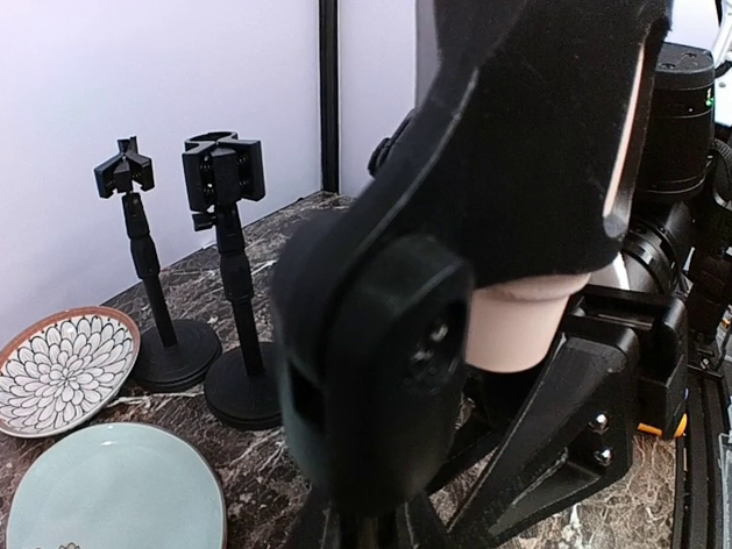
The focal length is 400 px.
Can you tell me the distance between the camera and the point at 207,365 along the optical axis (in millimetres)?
381

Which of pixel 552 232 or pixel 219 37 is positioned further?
pixel 219 37

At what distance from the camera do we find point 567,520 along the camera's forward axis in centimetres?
24.4

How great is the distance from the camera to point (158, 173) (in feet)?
1.786

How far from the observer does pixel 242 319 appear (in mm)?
323

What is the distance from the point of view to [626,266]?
5.35 inches

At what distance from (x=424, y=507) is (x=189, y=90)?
25.58 inches

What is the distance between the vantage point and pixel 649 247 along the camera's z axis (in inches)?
5.58

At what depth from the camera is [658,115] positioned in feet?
0.375

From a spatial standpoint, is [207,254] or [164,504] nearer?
[164,504]

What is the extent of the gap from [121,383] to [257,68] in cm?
57.8

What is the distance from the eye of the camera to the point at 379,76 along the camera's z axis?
2.489 ft

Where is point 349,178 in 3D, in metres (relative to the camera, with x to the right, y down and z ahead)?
(-0.038, -0.224, 0.916)

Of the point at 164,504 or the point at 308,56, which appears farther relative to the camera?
the point at 308,56

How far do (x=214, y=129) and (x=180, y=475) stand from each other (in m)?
0.544

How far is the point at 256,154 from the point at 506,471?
0.227 m

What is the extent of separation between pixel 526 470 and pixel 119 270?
0.599m

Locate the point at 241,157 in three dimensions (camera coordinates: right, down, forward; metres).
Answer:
(-0.081, -0.076, 0.245)

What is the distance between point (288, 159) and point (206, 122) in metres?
0.225

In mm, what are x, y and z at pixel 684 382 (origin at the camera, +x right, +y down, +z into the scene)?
(117, 39, 110)

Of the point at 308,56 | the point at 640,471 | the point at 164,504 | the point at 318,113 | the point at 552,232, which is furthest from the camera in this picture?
the point at 318,113

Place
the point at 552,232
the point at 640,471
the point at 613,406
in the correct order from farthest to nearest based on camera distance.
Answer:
1. the point at 640,471
2. the point at 613,406
3. the point at 552,232

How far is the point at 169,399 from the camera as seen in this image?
34.9cm
